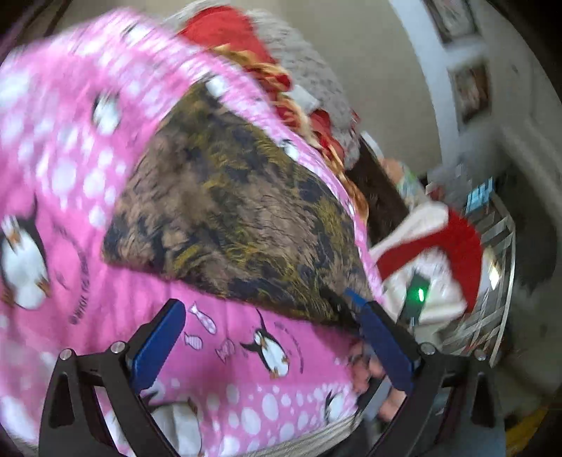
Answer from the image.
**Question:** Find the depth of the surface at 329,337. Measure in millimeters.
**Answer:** 256

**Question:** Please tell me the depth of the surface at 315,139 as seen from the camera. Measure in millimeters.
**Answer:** 587

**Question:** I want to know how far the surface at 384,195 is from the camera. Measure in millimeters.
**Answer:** 1277

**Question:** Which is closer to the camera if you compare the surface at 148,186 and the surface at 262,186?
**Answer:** surface at 148,186

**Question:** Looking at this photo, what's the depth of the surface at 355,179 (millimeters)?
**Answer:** 1458

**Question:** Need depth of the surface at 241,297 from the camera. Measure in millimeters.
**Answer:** 163

